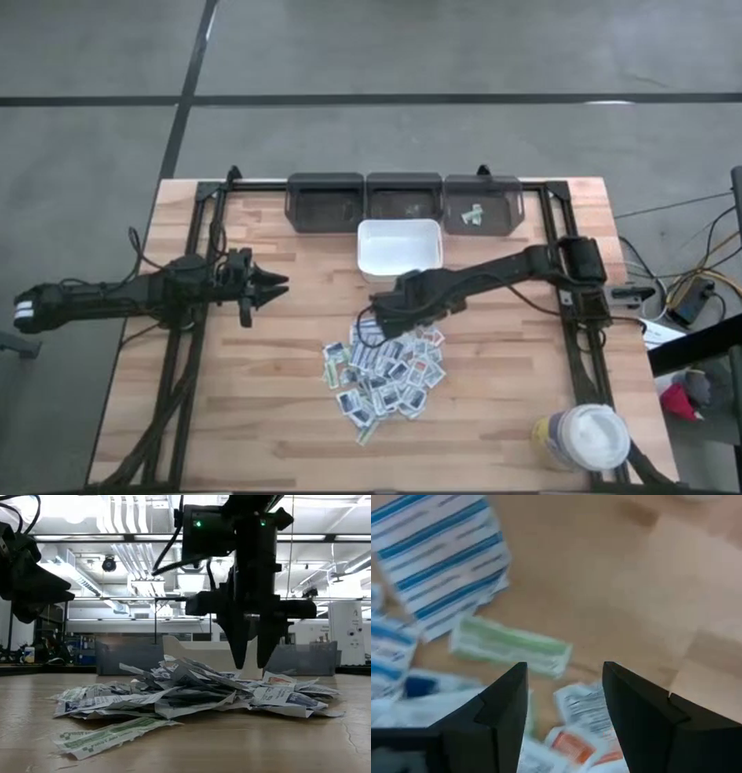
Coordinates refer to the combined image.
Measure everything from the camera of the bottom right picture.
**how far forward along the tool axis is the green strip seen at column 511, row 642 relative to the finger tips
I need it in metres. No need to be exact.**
0.03

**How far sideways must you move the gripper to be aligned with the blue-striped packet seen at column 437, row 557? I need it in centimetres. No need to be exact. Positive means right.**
-6

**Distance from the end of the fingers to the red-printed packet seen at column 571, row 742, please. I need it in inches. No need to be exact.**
2

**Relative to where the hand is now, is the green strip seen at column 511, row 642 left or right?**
left

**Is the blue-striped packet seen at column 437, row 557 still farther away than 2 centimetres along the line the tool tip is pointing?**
Yes

